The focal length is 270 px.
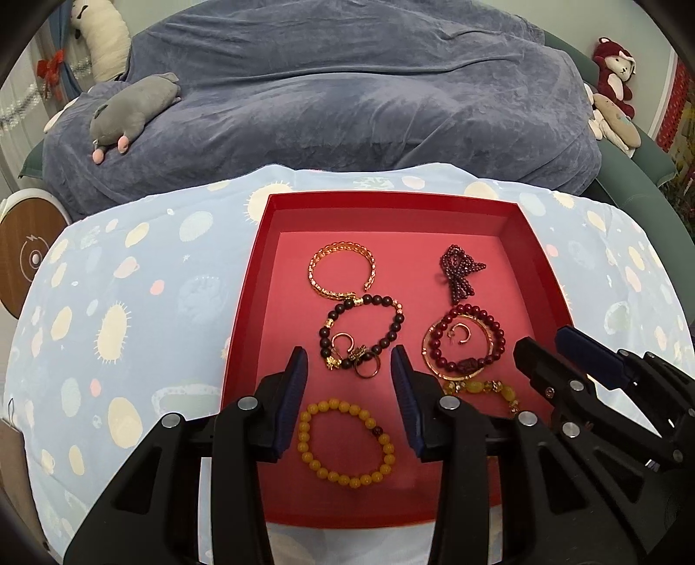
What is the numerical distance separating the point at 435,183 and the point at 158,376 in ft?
1.199

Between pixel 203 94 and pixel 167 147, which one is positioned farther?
pixel 203 94

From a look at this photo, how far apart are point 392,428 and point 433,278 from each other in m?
0.131

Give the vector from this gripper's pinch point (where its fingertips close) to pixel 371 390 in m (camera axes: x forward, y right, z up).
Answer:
(0.047, 0.017, -0.041)

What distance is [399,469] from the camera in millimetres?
144

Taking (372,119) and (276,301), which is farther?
(372,119)

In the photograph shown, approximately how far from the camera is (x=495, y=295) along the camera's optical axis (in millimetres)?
219

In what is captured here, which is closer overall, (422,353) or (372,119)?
(422,353)

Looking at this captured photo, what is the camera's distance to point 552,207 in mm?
302

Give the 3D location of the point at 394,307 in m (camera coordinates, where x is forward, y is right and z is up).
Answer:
(0.212, 0.037, -0.020)

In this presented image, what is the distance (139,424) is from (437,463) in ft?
0.770

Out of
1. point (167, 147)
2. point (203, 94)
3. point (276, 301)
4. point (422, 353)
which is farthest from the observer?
point (203, 94)

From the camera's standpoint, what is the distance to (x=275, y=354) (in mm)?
190

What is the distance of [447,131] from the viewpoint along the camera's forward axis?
0.633 metres

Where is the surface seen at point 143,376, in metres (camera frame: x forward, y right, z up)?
(0.172, -0.178, -0.082)

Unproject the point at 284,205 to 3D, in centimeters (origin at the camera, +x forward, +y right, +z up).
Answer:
(23.1, -5.8, 7.0)

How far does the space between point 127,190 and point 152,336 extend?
2.551ft

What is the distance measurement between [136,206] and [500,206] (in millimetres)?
486

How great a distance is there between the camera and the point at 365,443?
155 millimetres

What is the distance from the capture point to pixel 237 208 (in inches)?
11.18

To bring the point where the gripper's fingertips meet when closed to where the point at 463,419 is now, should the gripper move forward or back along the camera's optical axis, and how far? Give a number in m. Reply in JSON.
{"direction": "back", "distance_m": 0.064}

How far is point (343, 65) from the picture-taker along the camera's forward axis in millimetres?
764

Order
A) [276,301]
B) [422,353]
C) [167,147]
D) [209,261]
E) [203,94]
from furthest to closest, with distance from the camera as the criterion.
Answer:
1. [203,94]
2. [167,147]
3. [209,261]
4. [276,301]
5. [422,353]

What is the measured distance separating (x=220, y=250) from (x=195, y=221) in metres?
0.070

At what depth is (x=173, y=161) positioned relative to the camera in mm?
602

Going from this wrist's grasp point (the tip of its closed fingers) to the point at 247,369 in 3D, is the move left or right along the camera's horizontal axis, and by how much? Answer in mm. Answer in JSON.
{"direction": "left", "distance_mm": 67}

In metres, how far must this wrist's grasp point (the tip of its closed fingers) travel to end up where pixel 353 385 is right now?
0.061
